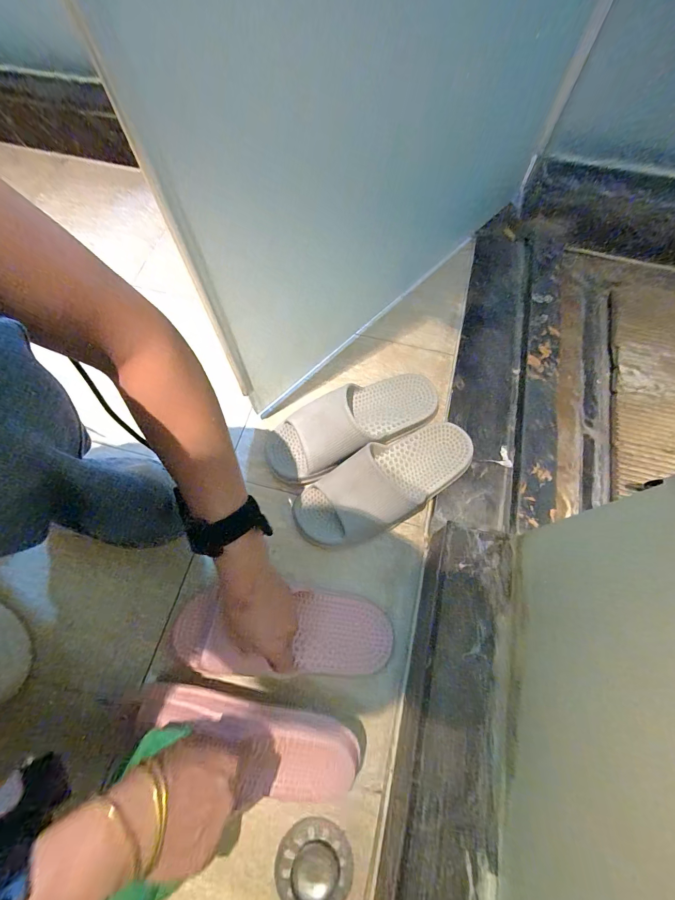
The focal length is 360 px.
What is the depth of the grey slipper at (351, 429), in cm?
53.2
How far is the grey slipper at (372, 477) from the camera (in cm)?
49.2
